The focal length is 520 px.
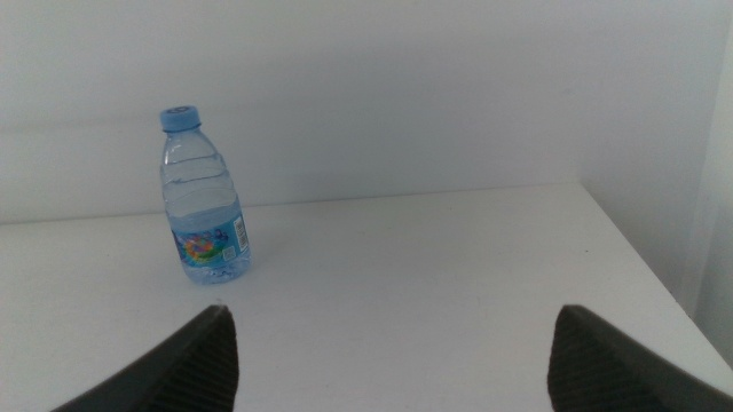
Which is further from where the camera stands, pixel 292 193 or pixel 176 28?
pixel 292 193

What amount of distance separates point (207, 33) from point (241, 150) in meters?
0.139

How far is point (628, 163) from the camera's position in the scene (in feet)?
2.062

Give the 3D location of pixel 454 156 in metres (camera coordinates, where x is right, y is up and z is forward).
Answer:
(0.117, 0.064, 0.633)

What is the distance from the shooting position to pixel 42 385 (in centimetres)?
39.3

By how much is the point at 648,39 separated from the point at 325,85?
1.171ft

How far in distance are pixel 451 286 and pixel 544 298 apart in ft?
0.257

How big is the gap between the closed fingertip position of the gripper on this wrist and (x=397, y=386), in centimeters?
25.7

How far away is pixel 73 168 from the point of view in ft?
2.152

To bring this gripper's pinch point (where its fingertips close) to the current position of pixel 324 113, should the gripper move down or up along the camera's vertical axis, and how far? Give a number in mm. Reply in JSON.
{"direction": "up", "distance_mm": 145}

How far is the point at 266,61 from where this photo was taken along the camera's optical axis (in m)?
0.588

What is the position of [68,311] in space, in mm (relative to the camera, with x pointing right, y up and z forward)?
(-271, -96, 484)

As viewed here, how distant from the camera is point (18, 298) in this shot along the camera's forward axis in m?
0.517

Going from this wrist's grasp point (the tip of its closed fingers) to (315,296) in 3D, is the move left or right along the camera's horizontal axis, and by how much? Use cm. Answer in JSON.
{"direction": "left", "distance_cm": 4.7}

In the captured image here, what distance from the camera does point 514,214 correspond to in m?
0.586

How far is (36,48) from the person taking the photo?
0.590 meters

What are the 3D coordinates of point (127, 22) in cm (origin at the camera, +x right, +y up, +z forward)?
(-25.5, 20.6, 57.4)

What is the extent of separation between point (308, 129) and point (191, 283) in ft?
0.744

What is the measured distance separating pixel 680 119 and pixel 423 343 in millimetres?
436

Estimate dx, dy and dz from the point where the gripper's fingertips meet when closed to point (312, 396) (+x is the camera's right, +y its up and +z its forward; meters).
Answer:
(-0.040, -0.098, 0.239)

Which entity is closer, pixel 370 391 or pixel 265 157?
pixel 370 391

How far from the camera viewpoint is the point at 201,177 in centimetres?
47.1

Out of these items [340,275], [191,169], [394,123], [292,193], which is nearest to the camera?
[191,169]

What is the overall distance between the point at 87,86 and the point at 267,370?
425 millimetres

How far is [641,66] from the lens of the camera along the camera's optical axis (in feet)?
1.895

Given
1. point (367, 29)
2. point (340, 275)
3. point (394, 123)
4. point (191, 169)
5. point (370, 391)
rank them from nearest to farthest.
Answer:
point (370, 391), point (191, 169), point (340, 275), point (367, 29), point (394, 123)

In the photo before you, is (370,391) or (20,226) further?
(20,226)
